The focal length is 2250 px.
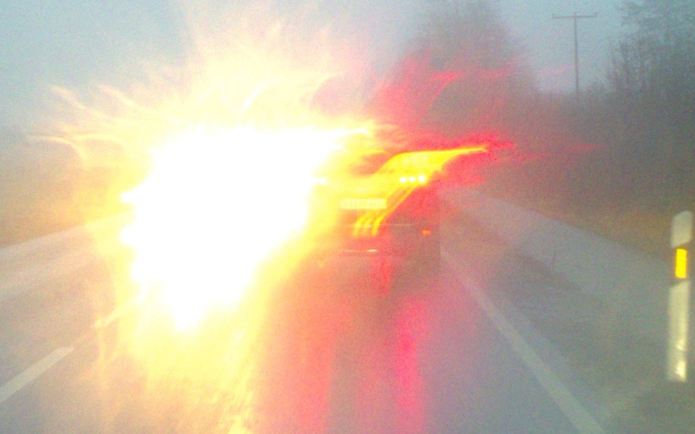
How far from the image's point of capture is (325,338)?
960 inches

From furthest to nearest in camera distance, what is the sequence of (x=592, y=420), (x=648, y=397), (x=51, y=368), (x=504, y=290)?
(x=504, y=290) > (x=51, y=368) > (x=648, y=397) > (x=592, y=420)

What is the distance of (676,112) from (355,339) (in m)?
22.7

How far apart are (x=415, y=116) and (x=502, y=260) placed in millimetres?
1810

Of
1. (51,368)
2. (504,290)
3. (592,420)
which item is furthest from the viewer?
(504,290)

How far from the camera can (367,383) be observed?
24258 mm

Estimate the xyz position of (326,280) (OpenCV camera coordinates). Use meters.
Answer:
(-0.23, 0.67, 24.38)

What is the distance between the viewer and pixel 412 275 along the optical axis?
24327 mm

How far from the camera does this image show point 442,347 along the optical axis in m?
24.4

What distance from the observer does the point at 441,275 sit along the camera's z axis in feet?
80.0

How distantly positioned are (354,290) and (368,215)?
84 centimetres

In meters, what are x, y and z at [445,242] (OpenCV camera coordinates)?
(1.05, 0.28, 24.33)

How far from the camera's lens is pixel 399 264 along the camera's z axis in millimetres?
24414

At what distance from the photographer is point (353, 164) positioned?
2433 centimetres

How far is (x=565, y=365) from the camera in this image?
15336 millimetres

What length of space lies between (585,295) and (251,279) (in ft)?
33.5

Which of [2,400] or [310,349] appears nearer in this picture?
[2,400]

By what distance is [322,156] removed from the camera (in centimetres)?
2452

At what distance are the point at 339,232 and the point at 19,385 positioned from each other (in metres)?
10.7

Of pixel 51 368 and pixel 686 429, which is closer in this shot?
pixel 686 429

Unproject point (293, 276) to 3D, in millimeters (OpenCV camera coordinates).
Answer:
(-580, 626, 24155)

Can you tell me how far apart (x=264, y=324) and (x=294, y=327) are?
35 centimetres

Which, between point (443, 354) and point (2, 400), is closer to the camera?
point (2, 400)
